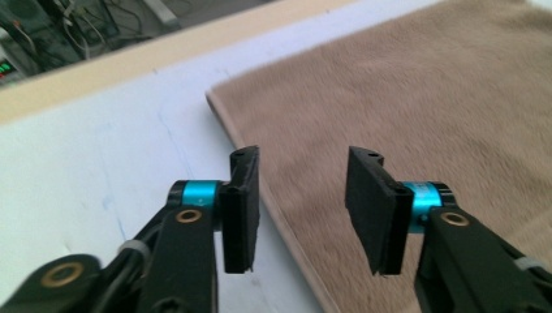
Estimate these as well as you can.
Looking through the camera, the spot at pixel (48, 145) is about 21.8 centimeters away.
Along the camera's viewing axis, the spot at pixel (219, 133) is 22.2 centimeters out.
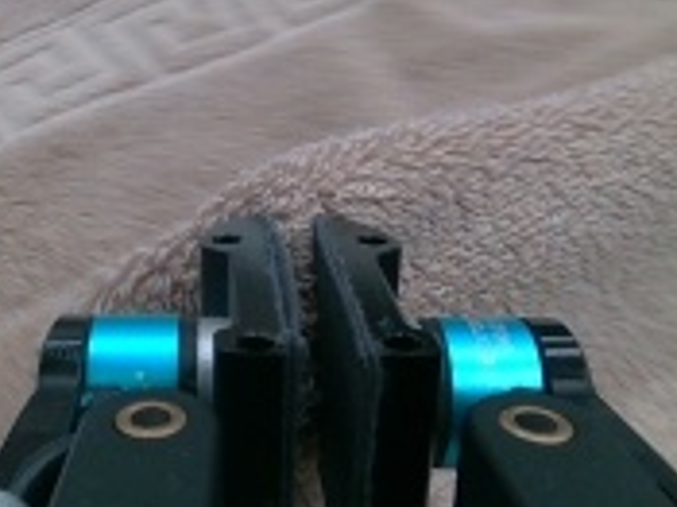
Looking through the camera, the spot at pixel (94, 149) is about 22.5 centimeters away.
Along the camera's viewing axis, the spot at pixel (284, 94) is 25.0 centimeters out.
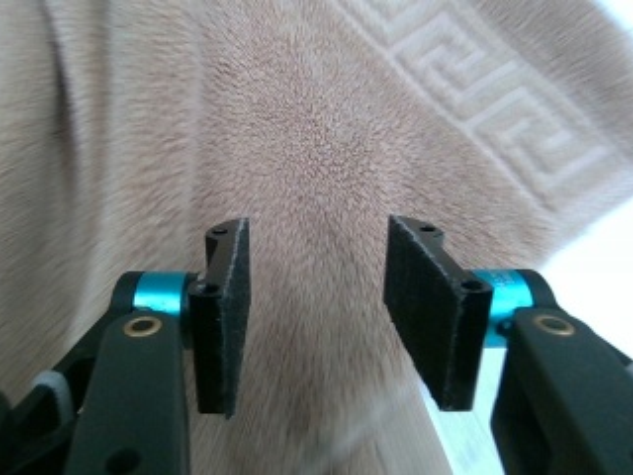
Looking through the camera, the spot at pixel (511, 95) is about 19.6 centimeters away.
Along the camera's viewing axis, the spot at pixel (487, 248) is 15.5 centimeters out.
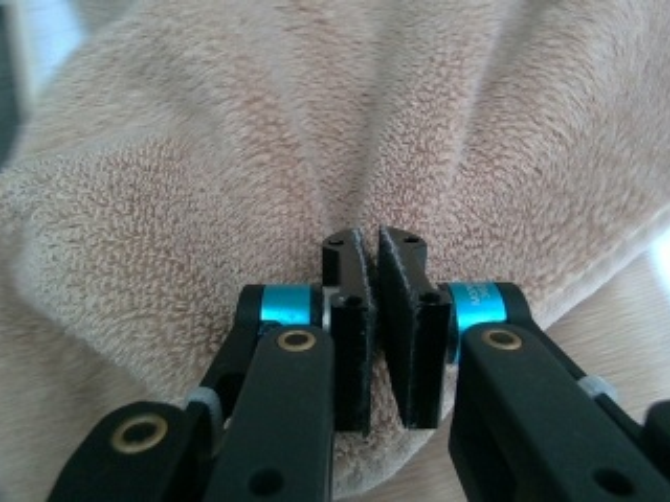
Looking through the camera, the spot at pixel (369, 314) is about 7.9 centimeters away.
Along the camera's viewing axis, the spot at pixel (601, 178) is 13.8 centimeters out.
